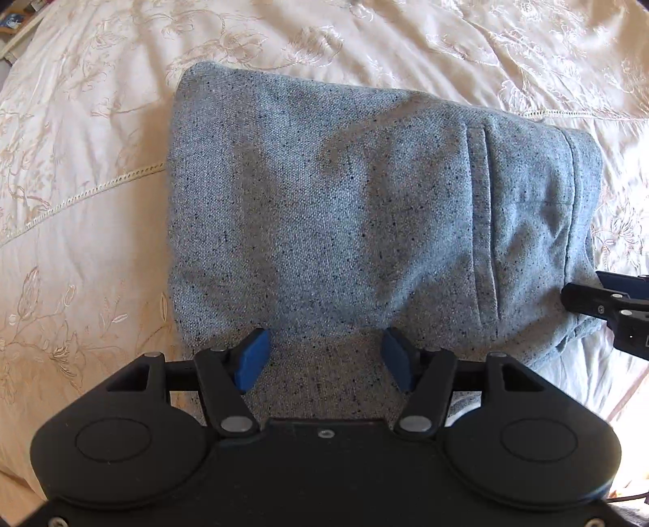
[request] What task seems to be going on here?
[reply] Folding a piece of clothing
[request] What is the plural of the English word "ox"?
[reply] Oxen
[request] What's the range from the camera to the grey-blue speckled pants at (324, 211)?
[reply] around 138 mm
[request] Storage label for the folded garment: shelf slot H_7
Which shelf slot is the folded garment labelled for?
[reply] Slot H_7
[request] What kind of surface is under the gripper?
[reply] It looks like a bed covered with a pale, embroidered bedspread.
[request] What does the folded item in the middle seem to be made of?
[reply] It seems to be made of a woven, speckled fabric.
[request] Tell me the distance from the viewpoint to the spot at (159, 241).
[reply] around 176 mm
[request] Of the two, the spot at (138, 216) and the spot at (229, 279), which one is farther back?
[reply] the spot at (138, 216)
